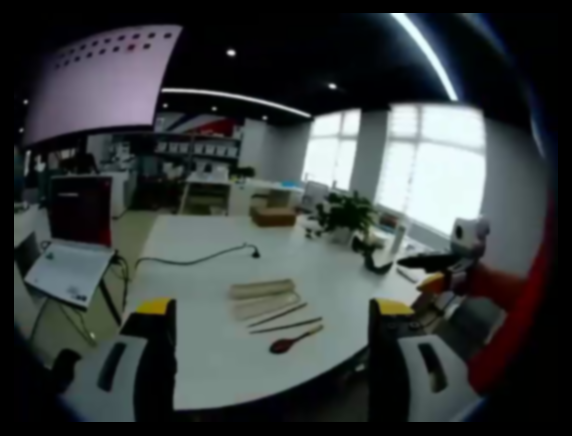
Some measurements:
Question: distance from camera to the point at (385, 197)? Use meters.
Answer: I'd say 2.66m.

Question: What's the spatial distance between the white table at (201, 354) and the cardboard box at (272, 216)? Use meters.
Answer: ~1.02m

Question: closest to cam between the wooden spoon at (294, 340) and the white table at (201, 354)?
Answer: I'd say the white table.

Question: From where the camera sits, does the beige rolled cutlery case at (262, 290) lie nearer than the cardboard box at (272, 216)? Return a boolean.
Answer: True

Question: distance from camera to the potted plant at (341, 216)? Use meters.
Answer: Roughly 1.16m from the viewpoint.

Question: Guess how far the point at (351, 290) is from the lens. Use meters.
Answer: The camera is 0.68m from the point at (351, 290).

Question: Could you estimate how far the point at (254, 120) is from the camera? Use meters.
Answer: Estimated at 5.83m.

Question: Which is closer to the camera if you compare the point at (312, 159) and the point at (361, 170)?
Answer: The point at (361, 170).

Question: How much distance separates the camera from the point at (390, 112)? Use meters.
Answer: Somewhere near 2.37m.

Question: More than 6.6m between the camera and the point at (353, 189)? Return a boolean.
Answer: False

